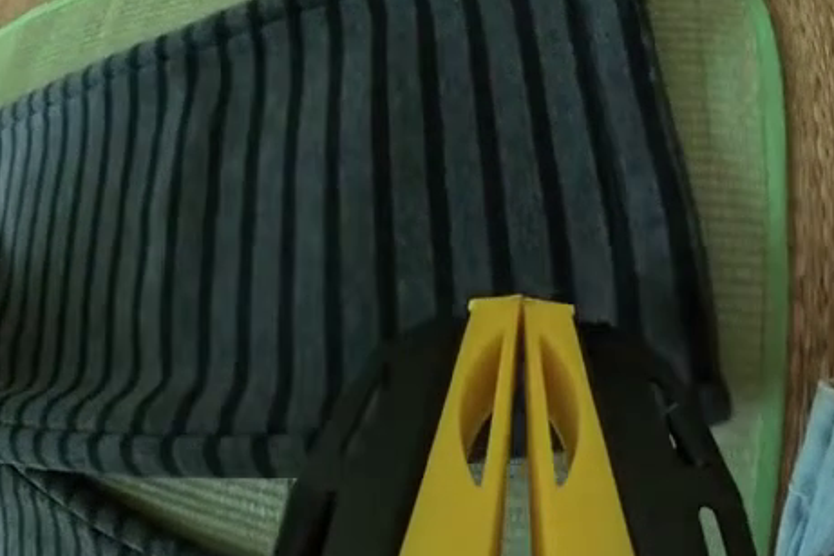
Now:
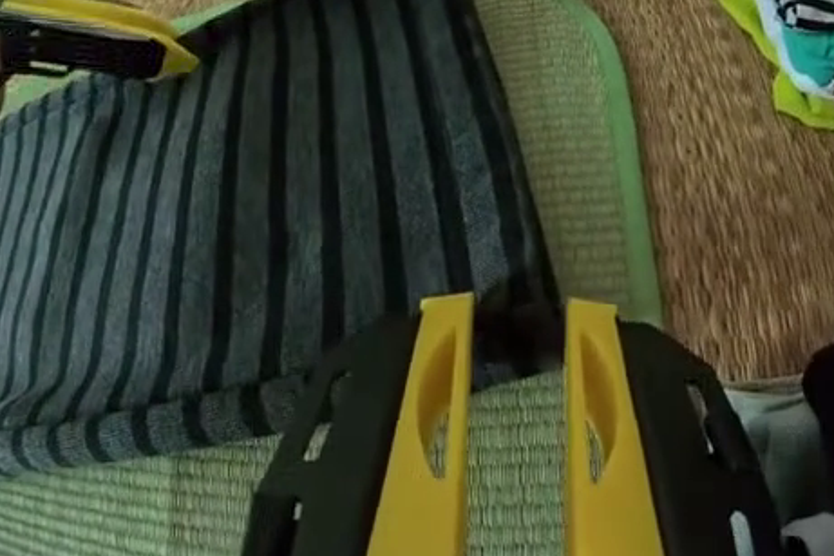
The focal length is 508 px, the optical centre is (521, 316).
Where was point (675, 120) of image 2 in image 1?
[819, 118]
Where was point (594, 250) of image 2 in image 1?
[738, 241]
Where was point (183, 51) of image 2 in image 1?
moved
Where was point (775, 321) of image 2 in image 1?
out of view
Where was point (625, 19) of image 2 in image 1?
out of view
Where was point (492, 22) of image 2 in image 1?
out of view
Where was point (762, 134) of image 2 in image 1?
out of view
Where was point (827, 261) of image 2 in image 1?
out of view
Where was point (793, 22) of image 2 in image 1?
out of view
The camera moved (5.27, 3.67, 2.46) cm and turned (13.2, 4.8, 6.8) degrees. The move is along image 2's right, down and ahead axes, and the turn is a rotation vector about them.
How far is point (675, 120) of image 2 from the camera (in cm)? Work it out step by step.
In image 1: (819, 118)
Lens distortion: too large to triangulate
Estimated depth ≈ 25.4 cm
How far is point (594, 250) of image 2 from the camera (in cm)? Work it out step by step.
In image 1: (738, 241)
Lens distortion: too large to triangulate
Estimated depth ≈ 22.6 cm
